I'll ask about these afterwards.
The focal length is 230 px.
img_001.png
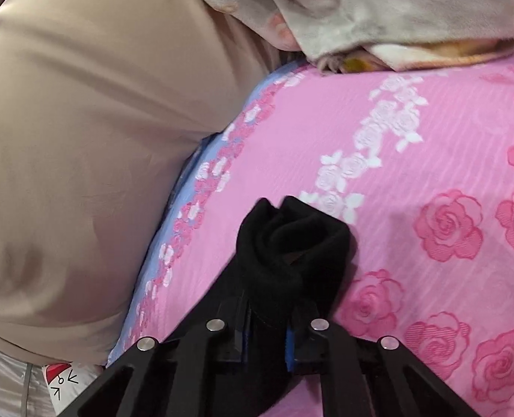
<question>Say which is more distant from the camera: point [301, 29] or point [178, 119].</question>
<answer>point [178, 119]</answer>
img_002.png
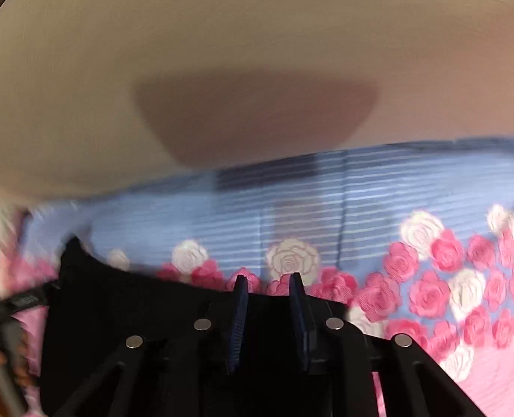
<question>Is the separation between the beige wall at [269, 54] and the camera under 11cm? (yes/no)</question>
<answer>yes</answer>
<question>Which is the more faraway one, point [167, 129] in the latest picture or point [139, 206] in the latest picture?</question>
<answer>point [139, 206] in the latest picture</answer>
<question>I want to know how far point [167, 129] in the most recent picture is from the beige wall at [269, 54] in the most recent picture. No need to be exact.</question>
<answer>7cm</answer>
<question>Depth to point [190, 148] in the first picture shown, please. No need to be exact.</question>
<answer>43cm</answer>
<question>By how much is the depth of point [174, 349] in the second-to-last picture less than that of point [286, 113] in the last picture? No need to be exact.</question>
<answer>5cm</answer>
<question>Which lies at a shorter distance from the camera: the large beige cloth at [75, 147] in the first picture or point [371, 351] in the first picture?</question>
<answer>point [371, 351] in the first picture</answer>
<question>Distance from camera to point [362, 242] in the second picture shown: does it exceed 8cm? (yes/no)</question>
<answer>yes</answer>
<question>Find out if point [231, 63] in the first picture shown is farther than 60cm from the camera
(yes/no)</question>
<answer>no</answer>
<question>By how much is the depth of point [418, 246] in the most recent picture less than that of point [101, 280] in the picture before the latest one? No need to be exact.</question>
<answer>26cm</answer>
